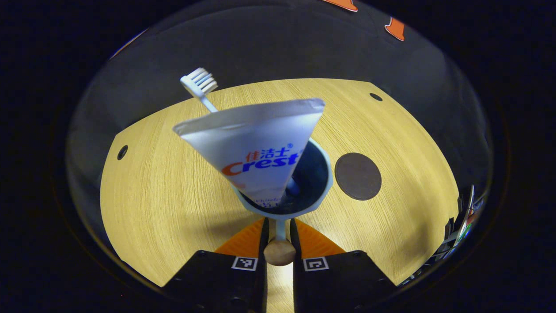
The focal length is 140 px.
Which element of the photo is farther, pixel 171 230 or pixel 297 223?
pixel 171 230

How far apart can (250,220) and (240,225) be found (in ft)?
0.058

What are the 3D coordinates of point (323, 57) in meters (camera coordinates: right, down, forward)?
(0.141, -0.341, 0.311)

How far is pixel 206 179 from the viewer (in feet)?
0.746

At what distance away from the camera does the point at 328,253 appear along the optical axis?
7.5 centimetres

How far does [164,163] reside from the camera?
0.237 m

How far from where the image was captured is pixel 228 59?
0.263 m

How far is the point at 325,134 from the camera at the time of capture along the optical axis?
292 mm

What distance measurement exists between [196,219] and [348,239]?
256mm

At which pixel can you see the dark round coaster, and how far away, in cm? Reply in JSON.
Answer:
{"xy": [358, 176], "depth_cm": 23.8}

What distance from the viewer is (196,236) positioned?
16.7cm

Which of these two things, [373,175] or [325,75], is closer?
[373,175]

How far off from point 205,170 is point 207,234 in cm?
13.0

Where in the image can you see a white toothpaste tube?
[254, 148]

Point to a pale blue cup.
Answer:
(323, 192)

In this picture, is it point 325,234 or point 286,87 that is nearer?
point 325,234

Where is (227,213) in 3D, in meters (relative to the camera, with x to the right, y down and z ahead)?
(-0.080, 0.103, 0.197)

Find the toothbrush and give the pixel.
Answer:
(199,85)

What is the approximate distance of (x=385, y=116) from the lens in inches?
14.04

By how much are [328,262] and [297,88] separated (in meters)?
0.459

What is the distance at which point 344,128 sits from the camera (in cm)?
30.6

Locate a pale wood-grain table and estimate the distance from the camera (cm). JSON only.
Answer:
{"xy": [170, 184], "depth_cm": 21.4}
